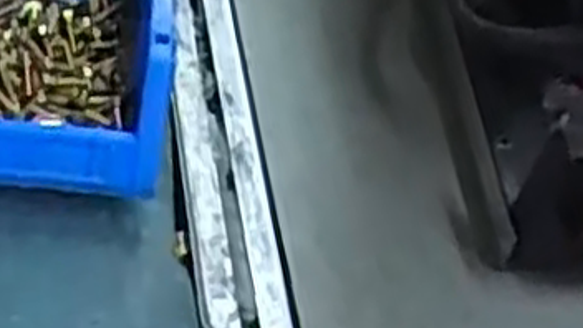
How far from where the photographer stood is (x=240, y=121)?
597 mm

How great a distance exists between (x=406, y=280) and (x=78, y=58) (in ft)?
0.648

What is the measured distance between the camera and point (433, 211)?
0.589 meters

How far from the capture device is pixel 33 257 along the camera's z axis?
49.7 centimetres

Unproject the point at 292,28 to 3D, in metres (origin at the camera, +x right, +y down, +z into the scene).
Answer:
(0.000, -0.084, 0.700)

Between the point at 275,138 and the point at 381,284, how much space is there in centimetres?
11.0

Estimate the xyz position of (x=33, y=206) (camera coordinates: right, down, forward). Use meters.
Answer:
(-0.119, 0.020, 0.504)

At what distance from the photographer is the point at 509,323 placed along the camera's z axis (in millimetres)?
548

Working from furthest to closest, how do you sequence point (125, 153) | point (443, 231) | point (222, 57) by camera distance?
1. point (222, 57)
2. point (443, 231)
3. point (125, 153)

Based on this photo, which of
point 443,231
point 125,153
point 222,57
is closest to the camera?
point 125,153

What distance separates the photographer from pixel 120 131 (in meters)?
0.493

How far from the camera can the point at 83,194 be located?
19.97 inches

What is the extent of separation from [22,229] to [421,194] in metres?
0.215

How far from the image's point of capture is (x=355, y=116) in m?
0.650

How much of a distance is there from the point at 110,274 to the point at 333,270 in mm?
115

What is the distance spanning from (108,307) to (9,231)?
0.196ft

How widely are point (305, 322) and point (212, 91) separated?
159 millimetres

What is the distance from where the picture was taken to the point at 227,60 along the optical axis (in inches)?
25.27

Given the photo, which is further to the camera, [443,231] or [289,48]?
[289,48]

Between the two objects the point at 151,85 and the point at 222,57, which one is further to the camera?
the point at 222,57

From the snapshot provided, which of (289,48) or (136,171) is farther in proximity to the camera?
(289,48)

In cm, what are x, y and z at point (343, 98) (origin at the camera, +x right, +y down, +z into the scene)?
(3.0, -3.8, 66.0)

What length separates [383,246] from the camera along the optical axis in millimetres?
569
